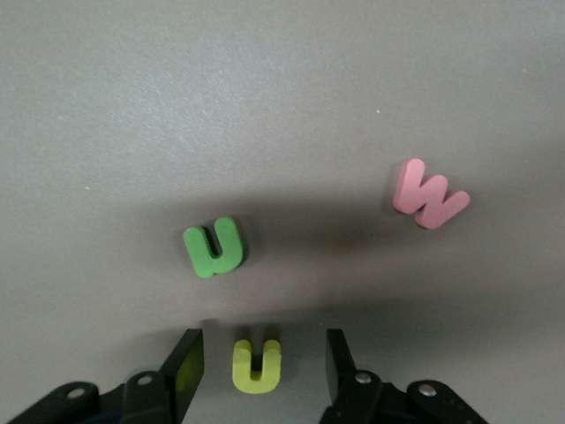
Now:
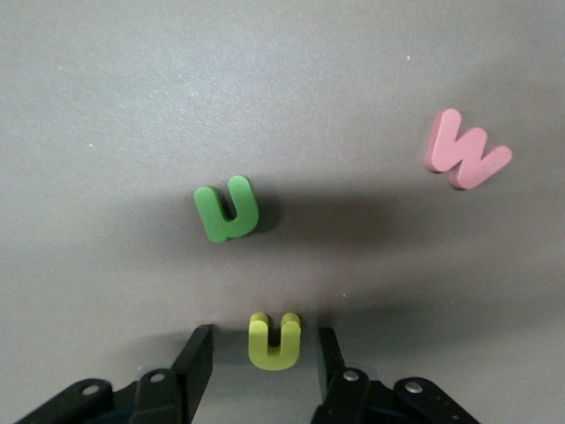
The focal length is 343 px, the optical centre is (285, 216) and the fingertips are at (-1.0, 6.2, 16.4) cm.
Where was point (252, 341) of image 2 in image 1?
[236, 367]
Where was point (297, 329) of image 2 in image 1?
[278, 355]
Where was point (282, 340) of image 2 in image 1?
[264, 366]
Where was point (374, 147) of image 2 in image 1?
[348, 189]
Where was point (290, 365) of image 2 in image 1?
[271, 388]
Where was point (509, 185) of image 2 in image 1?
[468, 225]
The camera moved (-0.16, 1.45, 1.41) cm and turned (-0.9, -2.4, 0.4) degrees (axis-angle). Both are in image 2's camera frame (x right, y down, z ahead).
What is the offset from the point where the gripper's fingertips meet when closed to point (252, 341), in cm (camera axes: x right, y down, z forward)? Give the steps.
Same point in image 1: (236, 367)
Lens distortion: small
Without the rotation = (236, 367) rotated by (0.9, 2.4, -0.4) degrees = (252, 360)
Parallax in y = 360 - 341 = 19 px
Pixels from centre = 360 - 216 = 144 px
Depth = (focal length * move down - pixels from centre * move ahead) / parallax = (343 * 1.45 - 144 * 1.41) / 19 = (497.35 - 203.04) / 19 = 294.31 / 19 = 15.5 cm
Right of the camera = (x - centre x) * depth / focal length = (252 - 285) * 15.5 / 343 = -1.5 cm
Down from the camera = (y - centre y) * depth / focal length = (341 - 216) * 15.5 / 343 = 5.6 cm
From the fingertips = (right, down, depth) - fingertips = (-1.5, 5.6, 15.5) - (-1.0, 6.2, 16.4) = (-0.5, -0.6, -0.9) cm
If I closed now, would that point be between the fingertips? yes
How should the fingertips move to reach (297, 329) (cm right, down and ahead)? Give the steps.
Same point in image 1: (278, 355)
Lens distortion: small
Without the rotation = (278, 355) rotated by (0.9, 2.4, -0.4) degrees = (293, 349)
Parallax in y = 349 - 329 = 20 px
Pixels from centre = 349 - 216 = 133 px
Depth = (focal length * move down - pixels from centre * move ahead) / parallax = (343 * 1.45 - 133 * 1.41) / 20 = (497.35 - 187.53) / 20 = 309.82 / 20 = 15.5 cm
Right of the camera = (x - centre x) * depth / focal length = (297 - 285) * 15.5 / 343 = 0.5 cm
Down from the camera = (y - centre y) * depth / focal length = (329 - 216) * 15.5 / 343 = 5.1 cm
From the fingertips = (right, down, depth) - fingertips = (0.5, 5.1, 15.5) - (-1.0, 6.2, 16.4) = (1.5, -1.1, -0.9) cm
If I closed now, would that point be between the fingertips? maybe
